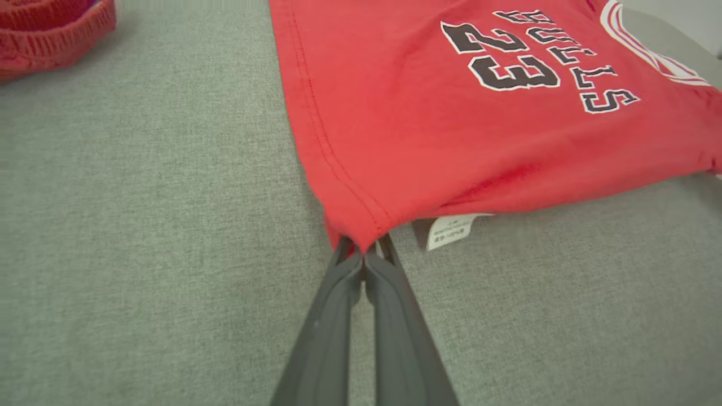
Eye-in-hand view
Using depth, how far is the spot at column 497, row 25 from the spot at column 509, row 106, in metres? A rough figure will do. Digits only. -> 0.11
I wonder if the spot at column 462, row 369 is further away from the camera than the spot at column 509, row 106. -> No.
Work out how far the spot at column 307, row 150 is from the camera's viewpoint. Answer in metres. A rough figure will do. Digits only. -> 0.15
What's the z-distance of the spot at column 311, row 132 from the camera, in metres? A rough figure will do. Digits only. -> 0.15
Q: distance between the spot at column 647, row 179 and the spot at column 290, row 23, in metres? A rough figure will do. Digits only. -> 0.27
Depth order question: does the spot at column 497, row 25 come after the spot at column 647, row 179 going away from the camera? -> Yes.
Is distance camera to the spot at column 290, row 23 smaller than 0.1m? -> No.
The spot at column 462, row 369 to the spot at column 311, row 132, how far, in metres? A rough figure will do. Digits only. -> 0.14
